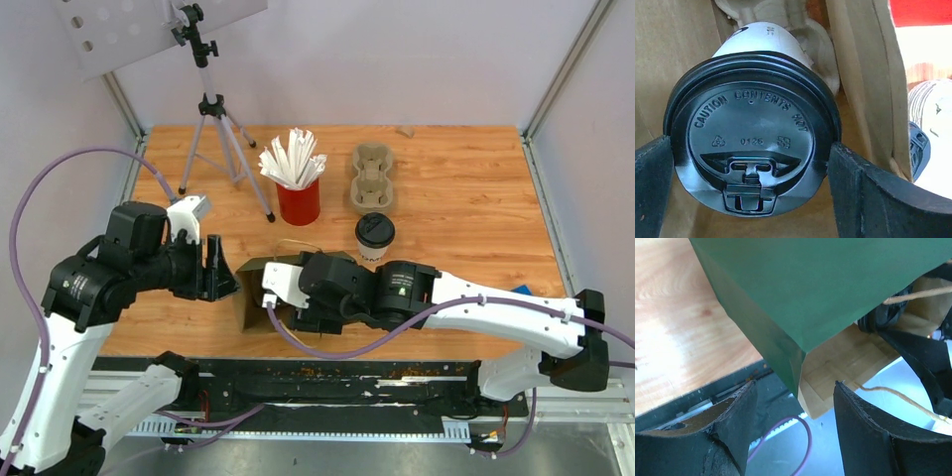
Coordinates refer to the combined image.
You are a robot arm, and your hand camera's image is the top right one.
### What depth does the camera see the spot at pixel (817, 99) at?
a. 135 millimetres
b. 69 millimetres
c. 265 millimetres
a.

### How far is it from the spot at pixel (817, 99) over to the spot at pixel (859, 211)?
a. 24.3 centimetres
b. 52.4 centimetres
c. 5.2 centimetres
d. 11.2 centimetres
c.

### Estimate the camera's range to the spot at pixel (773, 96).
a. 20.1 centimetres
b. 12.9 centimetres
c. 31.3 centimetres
b.

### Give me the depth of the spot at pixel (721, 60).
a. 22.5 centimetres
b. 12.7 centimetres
b.

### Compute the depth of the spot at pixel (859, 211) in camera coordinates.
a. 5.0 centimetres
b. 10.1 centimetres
b.

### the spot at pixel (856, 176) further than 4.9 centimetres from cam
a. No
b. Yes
b.

